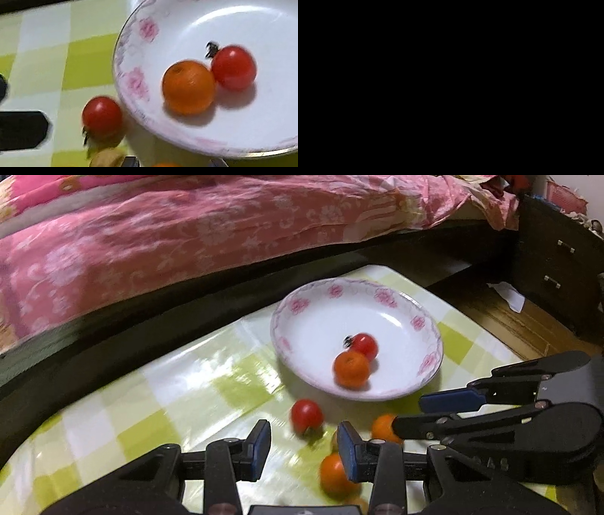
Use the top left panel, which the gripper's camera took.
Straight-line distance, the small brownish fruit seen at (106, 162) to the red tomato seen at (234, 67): 10 cm.
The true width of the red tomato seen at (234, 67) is 3 cm.
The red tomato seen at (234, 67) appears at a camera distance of 22 cm.
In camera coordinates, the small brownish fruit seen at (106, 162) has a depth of 20 cm.
